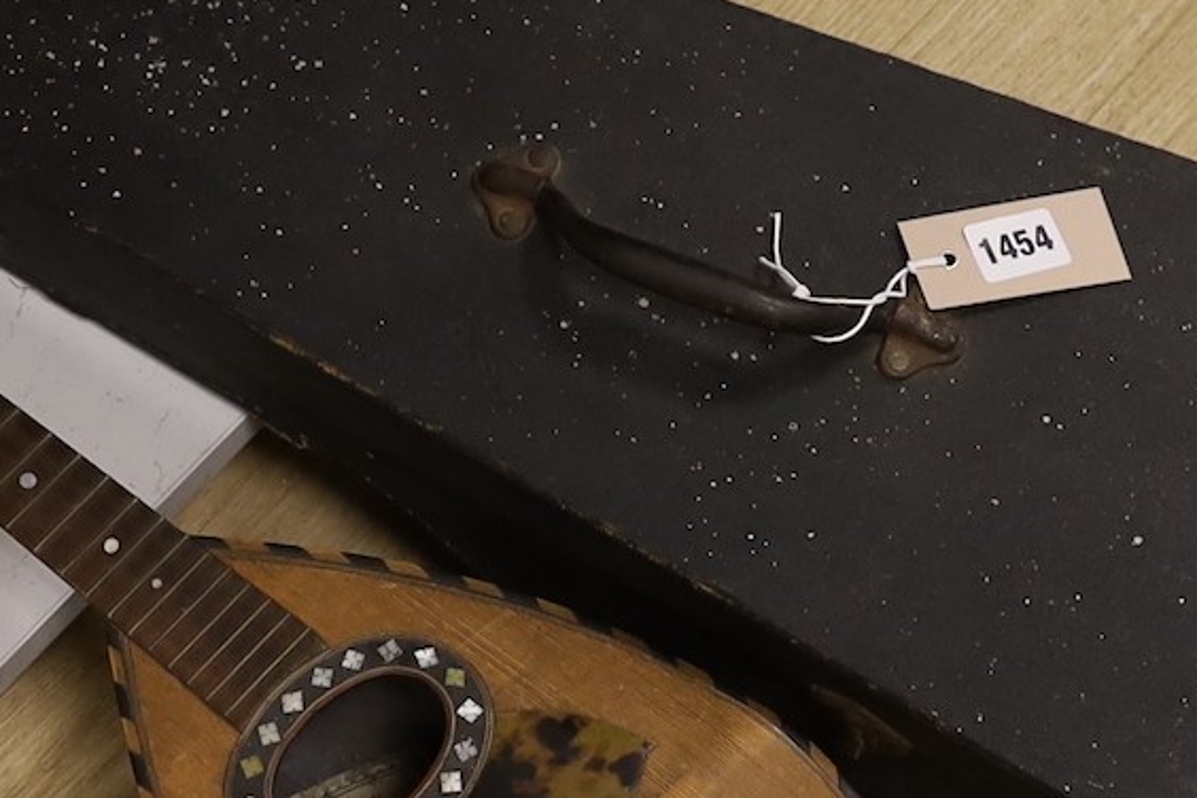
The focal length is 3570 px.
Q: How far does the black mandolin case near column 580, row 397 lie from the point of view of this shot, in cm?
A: That's 116.9 centimetres.
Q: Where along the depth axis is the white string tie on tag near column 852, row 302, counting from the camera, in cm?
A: Its depth is about 116.1 centimetres.
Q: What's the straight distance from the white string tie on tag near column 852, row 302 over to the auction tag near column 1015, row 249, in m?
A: That's roughly 0.059 metres.
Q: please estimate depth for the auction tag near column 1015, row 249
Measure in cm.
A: I'd say 117.2 centimetres.
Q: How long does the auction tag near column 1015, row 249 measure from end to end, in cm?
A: 6.8 centimetres.
